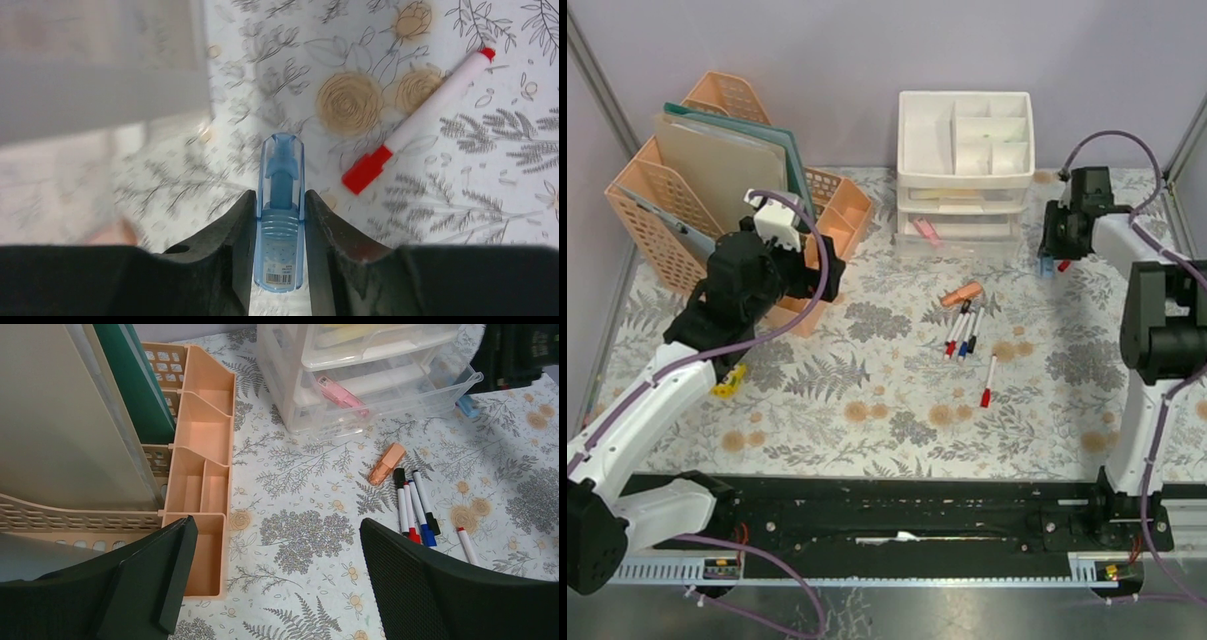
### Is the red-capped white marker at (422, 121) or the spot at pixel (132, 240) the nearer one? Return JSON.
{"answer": "red-capped white marker at (422, 121)"}

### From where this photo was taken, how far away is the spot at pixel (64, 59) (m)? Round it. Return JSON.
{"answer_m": 0.20}

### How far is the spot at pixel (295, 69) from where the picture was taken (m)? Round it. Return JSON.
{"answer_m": 0.17}

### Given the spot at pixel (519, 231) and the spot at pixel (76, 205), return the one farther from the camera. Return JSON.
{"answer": "spot at pixel (76, 205)"}

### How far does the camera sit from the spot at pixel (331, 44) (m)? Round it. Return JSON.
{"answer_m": 0.16}

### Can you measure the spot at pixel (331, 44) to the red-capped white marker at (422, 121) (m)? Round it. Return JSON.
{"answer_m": 0.07}

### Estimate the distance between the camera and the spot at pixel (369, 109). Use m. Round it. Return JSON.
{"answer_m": 0.17}

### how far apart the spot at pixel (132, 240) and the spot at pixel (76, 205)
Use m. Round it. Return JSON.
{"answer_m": 0.06}

